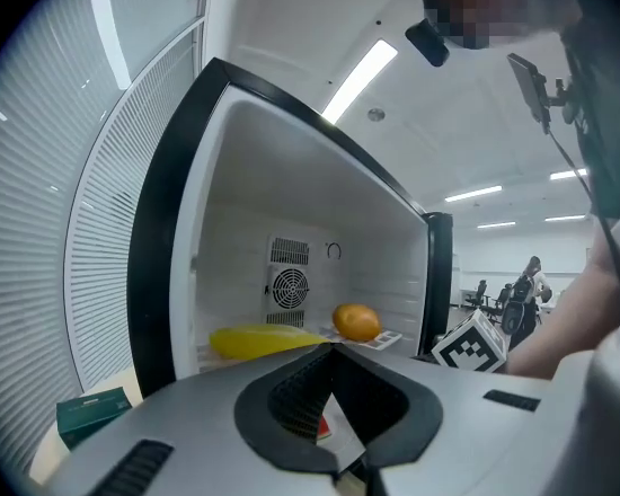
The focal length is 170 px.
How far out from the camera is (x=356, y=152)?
6.32 inches

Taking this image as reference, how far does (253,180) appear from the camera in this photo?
0.662ft

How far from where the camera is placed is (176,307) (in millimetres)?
71

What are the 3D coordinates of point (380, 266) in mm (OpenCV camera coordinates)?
(164, 43, 372)

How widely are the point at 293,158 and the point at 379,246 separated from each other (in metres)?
0.298

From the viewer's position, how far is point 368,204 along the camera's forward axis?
24.6 centimetres

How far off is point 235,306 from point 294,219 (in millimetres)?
200

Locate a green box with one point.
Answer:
(93, 413)

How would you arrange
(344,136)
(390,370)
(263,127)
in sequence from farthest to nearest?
(344,136)
(263,127)
(390,370)

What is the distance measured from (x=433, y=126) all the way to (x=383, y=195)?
3042 mm

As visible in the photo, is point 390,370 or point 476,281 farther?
point 476,281

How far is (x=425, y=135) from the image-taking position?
6.988ft

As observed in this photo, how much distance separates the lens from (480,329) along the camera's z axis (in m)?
0.120

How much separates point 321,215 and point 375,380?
283mm

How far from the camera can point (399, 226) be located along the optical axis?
0.312m

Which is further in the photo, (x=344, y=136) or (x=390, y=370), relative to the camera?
(x=344, y=136)

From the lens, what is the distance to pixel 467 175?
8.316 ft

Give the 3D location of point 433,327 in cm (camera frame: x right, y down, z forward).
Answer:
(25.7, 16.6, 27.9)
